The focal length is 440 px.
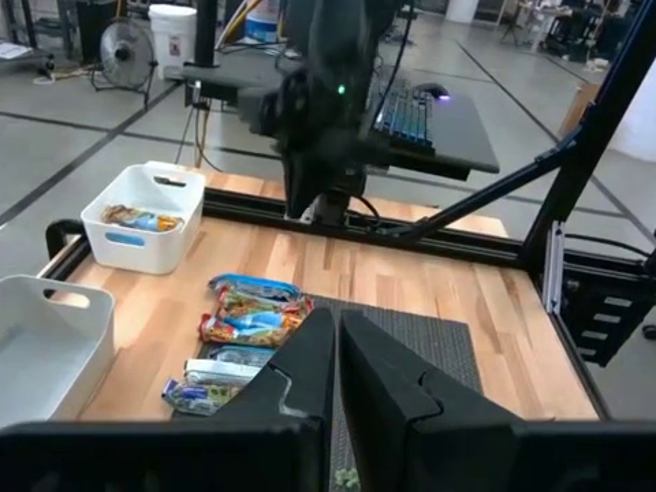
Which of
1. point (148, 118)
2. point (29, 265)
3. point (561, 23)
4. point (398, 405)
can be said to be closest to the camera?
point (398, 405)

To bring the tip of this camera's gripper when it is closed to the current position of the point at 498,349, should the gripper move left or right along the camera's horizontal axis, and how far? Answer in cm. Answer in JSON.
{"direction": "right", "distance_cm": 23.4}

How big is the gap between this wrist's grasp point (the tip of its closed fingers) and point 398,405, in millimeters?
48

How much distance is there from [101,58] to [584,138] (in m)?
3.759

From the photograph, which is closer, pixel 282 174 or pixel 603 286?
pixel 603 286

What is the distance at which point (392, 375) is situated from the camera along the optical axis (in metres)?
0.072

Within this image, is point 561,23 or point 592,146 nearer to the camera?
point 592,146

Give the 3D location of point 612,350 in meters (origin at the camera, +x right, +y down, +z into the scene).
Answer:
(0.543, 0.200, 0.881)

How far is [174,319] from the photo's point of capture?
22.67 inches

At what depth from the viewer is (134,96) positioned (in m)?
3.607

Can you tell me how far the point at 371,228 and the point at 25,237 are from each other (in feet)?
6.158

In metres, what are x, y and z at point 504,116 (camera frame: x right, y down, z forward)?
(1.672, -1.229, 4.338)

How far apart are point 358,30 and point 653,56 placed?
1.567ft

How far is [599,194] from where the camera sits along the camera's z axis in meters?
3.236

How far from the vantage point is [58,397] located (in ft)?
1.481

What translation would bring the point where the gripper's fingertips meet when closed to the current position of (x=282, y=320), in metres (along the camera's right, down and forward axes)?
(-0.062, 0.077, 0.465)

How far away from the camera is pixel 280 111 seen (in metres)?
0.396

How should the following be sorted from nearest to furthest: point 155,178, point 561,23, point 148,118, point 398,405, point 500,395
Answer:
point 398,405, point 500,395, point 155,178, point 148,118, point 561,23

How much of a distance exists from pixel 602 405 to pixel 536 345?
107mm

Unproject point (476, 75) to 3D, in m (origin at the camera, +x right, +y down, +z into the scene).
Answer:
(1.736, -2.008, 5.357)

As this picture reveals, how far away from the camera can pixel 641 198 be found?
3265 millimetres

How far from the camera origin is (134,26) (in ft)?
11.092

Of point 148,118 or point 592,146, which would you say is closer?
point 592,146

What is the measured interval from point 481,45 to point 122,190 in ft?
20.791

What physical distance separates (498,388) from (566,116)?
4.346m

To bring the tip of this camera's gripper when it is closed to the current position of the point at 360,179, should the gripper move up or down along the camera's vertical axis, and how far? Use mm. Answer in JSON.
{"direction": "up", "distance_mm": 130}

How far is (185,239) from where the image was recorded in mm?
663
